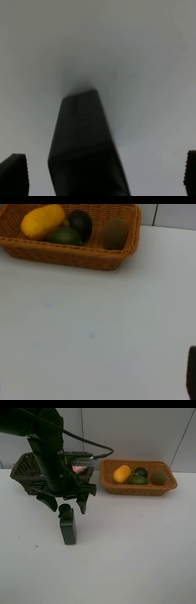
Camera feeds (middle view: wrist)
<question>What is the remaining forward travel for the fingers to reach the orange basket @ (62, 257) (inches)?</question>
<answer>16.6 in</answer>
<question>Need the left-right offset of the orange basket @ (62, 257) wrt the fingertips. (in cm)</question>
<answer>4.6 cm left</answer>
